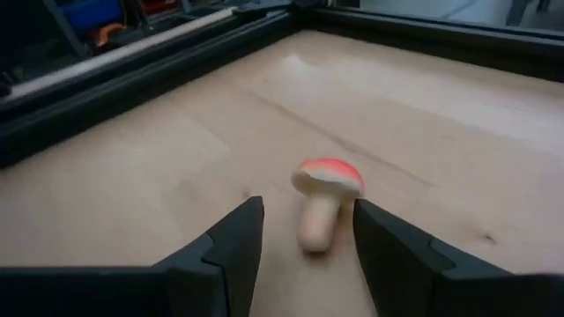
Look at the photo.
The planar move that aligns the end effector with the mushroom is 0.5 cm right and 1.4 cm up.
